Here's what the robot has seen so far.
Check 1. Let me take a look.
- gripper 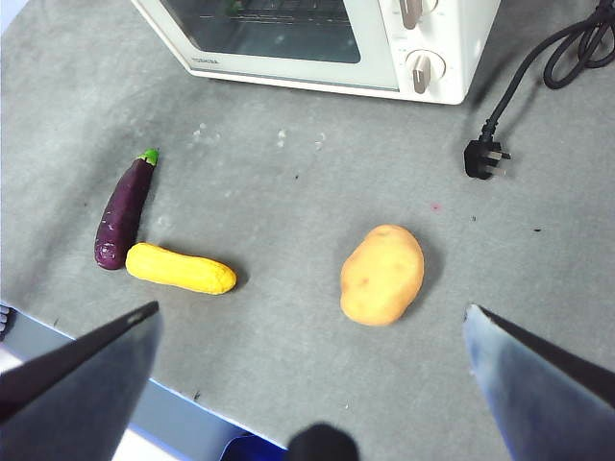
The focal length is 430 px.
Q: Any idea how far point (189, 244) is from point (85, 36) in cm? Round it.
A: Measured in 3D, the distance from point (189, 244) to point (85, 36) is 52 cm.
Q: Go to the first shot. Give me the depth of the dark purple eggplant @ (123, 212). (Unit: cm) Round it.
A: The dark purple eggplant @ (123, 212) sits 51 cm from the camera.
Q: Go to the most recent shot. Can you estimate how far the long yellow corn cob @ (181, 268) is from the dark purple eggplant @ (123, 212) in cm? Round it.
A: The segment joining the dark purple eggplant @ (123, 212) and the long yellow corn cob @ (181, 268) has a length of 13 cm.
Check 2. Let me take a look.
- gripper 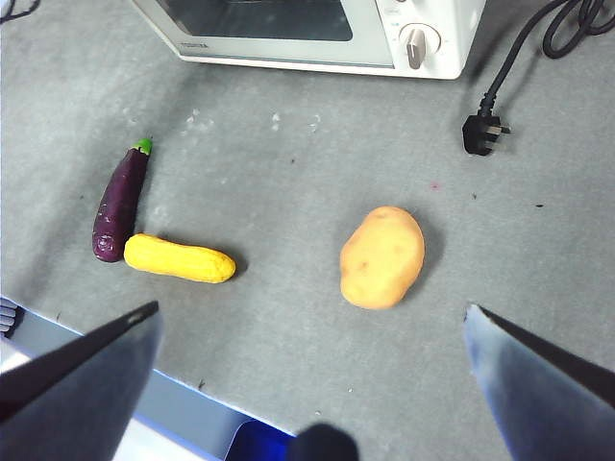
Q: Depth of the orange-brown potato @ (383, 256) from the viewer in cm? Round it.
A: Seen from the camera, the orange-brown potato @ (383, 256) lies at a depth of 35 cm.
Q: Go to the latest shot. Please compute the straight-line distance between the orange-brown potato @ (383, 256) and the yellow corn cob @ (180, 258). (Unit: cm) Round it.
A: Taking depth into account, the orange-brown potato @ (383, 256) and the yellow corn cob @ (180, 258) are 21 cm apart.
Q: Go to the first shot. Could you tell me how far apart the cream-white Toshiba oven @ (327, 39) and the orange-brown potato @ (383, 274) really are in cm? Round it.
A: Straight-line distance, the cream-white Toshiba oven @ (327, 39) to the orange-brown potato @ (383, 274): 24 cm.
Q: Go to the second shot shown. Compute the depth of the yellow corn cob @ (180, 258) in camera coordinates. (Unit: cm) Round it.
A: The depth of the yellow corn cob @ (180, 258) is 44 cm.
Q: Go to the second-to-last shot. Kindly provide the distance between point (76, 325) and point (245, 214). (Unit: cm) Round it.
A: The distance separating point (76, 325) and point (245, 214) is roughly 23 cm.
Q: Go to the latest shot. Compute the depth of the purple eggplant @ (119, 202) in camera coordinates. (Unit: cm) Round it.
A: The depth of the purple eggplant @ (119, 202) is 51 cm.
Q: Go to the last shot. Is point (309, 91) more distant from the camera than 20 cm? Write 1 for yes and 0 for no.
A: 1
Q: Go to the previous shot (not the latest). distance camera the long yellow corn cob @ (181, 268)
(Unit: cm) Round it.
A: The long yellow corn cob @ (181, 268) sits 44 cm from the camera.
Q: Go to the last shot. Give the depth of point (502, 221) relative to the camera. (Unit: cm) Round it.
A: The depth of point (502, 221) is 38 cm.
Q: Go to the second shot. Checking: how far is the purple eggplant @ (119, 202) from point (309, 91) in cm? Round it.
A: A straight line from the purple eggplant @ (119, 202) to point (309, 91) would be 26 cm long.
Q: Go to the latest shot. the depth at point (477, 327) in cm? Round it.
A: Point (477, 327) lies at roughly 12 cm from the camera.
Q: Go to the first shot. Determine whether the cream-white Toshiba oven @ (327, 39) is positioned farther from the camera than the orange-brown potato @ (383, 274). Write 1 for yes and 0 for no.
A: 1
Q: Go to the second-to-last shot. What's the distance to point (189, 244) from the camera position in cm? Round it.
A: The depth of point (189, 244) is 50 cm.
